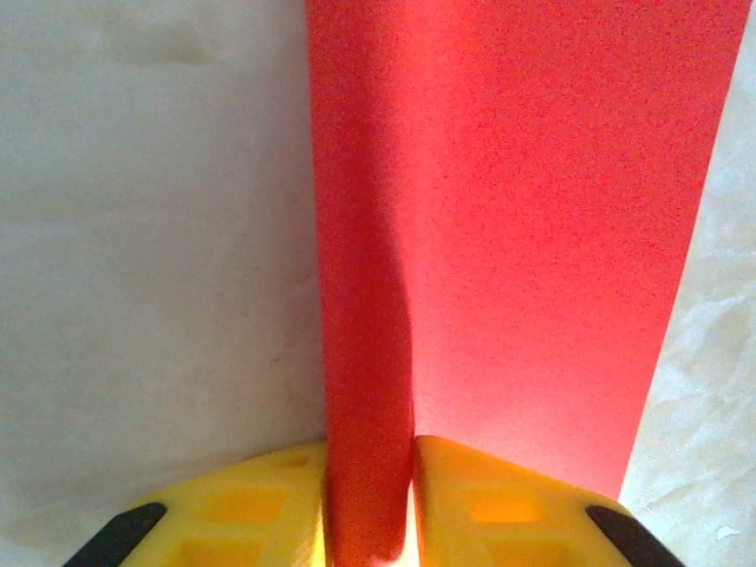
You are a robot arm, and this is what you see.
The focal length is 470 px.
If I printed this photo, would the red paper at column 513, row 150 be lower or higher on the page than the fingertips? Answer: Higher
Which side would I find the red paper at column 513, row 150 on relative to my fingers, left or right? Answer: Right
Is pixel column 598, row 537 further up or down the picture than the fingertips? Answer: Down
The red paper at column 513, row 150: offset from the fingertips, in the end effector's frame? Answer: 0.024 m to the right / 0.058 m up / 0.014 m forward
